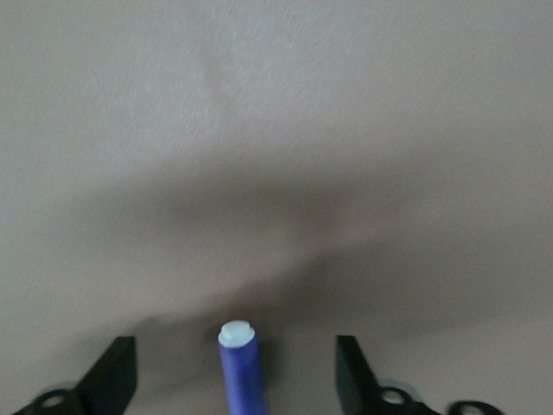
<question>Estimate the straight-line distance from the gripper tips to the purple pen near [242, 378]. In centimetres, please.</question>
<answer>approximately 1.5 centimetres</answer>
